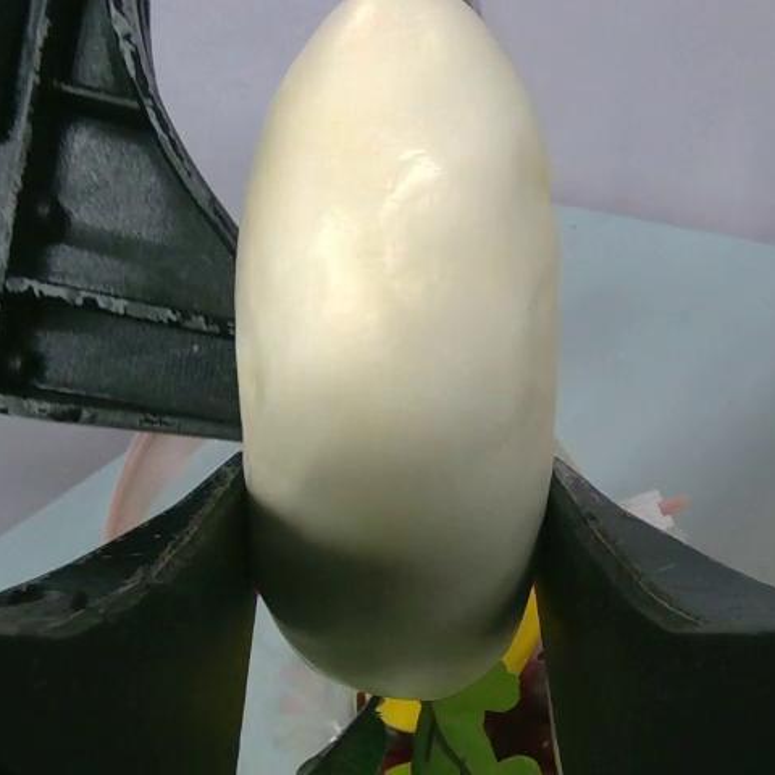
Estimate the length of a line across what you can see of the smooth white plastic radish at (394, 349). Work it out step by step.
Real span ≈ 5.2 cm
Edge pixels: (238, 349), (557, 349)
Span in pixels = 557 - 238 = 319 px
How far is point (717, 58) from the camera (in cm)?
58.2
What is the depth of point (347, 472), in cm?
10.6
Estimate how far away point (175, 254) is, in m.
0.144
